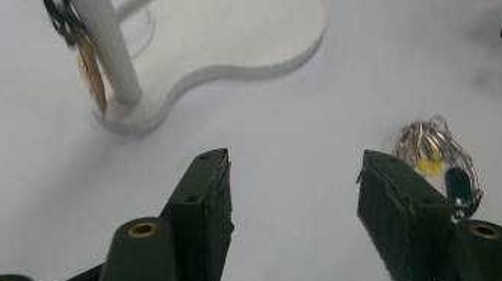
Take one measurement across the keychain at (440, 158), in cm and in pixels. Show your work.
True span: about 8.5 cm
Edge pixels: (410, 126), (480, 199)
Span in pixels = sqrt((480 - 410)^2 + (199 - 126)^2) = 101 px
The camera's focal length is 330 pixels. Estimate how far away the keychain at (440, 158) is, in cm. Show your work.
Distance from the camera = focal length * true span / span in pixels = 330 * 8.5 / 101 = 27.8 cm
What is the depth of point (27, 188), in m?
0.224
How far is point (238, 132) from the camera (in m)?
0.267
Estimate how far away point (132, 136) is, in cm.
25.1
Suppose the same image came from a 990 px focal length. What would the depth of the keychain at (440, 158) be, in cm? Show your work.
Distance from the camera = focal length * true span / span in pixels = 990 * 8.5 / 101 = 83.3 cm
